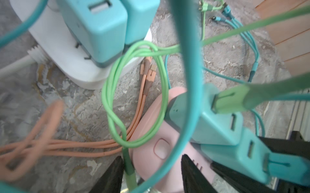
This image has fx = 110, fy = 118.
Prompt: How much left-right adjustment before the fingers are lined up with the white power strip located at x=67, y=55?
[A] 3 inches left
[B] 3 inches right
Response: [A] 3 inches left

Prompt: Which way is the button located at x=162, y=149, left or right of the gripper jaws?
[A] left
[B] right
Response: [B] right

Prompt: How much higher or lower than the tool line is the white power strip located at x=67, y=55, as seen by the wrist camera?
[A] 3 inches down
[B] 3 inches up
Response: [B] 3 inches up

